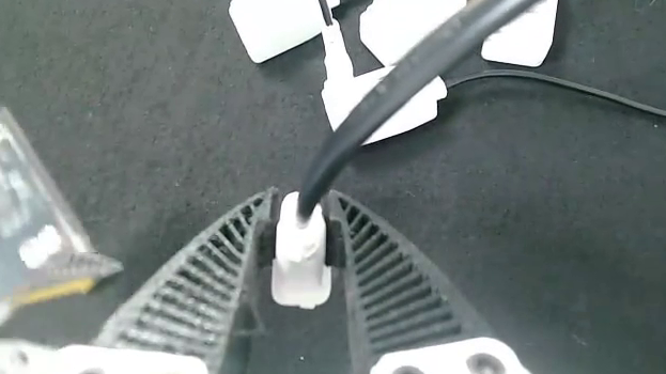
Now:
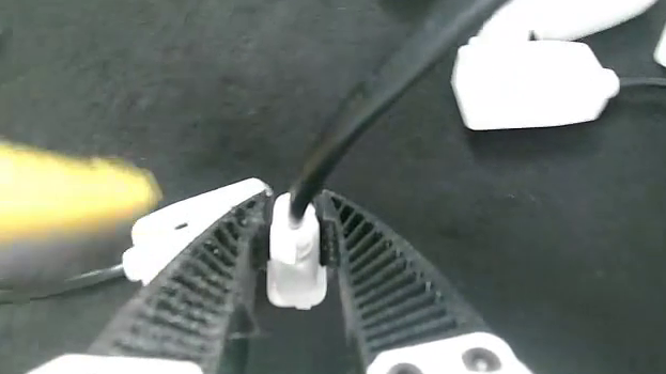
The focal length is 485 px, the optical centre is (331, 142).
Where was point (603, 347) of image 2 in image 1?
[493, 296]
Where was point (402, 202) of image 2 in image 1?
hidden
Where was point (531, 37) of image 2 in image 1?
[380, 67]
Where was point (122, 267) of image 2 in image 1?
hidden
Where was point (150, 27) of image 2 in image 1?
[85, 140]
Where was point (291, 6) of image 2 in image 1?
[193, 94]
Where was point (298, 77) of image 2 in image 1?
[208, 147]
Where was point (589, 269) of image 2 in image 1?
[466, 235]
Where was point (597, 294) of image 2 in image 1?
[477, 253]
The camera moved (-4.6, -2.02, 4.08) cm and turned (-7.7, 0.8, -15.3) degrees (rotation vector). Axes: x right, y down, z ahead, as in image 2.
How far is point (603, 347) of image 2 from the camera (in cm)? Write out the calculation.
Match in image 1: (493, 296)
Lens distortion: small
With the camera's turn undone = (493, 296) rotated by (7.7, -0.8, 15.3) degrees = (444, 261)
Disparity in x = 444 − 603 = -159 px
Pixels from centre = 444 − 331 = 113 px
Depth = (focal length × move right − pixels from centre × move ahead) / disparity = (485 × (-4.6) − 113 × 4.08) / (-159) = (-2231 − 461.04) / (-159) = -2692.04 / (-159) = 16.9 cm
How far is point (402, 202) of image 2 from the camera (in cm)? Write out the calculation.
Match in image 1: hidden, so can't triangulate
Depth by eye ≈ 18.5 cm
